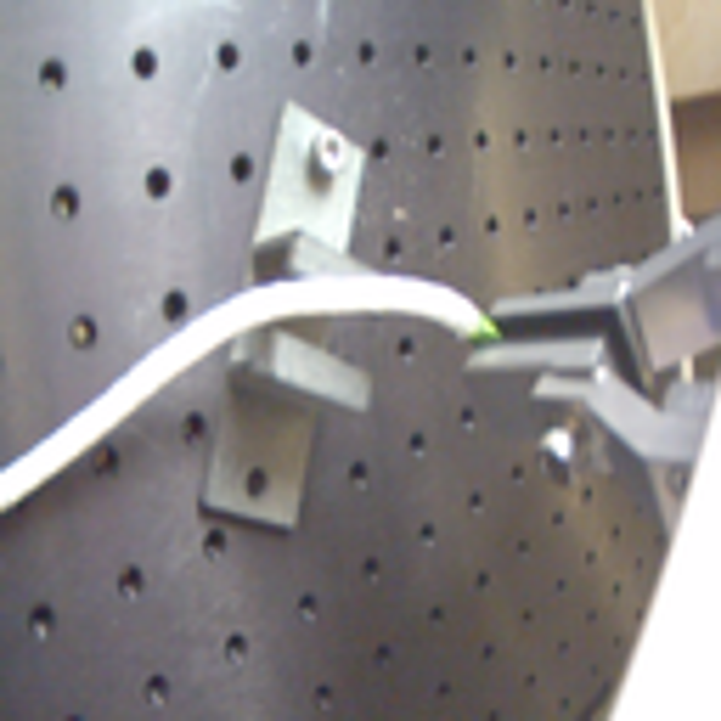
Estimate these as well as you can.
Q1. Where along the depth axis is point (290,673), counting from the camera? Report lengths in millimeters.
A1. 170 mm

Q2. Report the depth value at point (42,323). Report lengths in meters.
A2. 0.127 m

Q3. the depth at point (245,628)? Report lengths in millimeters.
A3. 161 mm

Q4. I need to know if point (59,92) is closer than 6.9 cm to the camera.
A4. nope

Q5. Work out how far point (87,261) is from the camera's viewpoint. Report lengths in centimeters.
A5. 13.3 cm

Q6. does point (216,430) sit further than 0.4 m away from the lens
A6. nope

